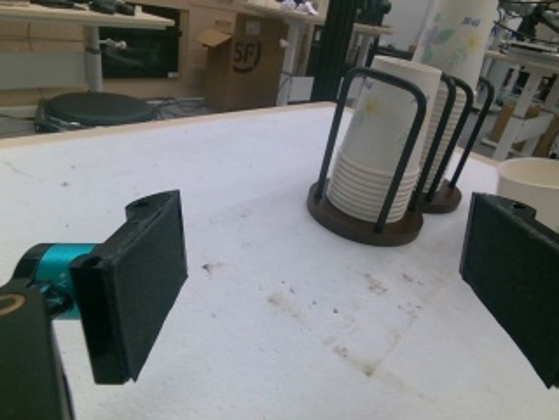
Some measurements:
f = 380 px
Operator: Please tell me the depth of the spot at <234, 77> as seen from the camera. Answer in centimetres. A rough figure will do. Just the number.
Robot: 268
Operator: Please tell me the depth of the spot at <353, 135> as seen from the camera. Answer in centimetres. A rough figure will do. Just the number.
Robot: 31
Operator: Please tell me the depth of the spot at <186, 135> as seen from the camera. Answer in centimetres. A rough figure will do. Just the number.
Robot: 46
Operator: Please tell me the depth of the spot at <399, 119> as seen from the camera. Answer in centimetres. A rough figure will do. Just the number.
Robot: 28
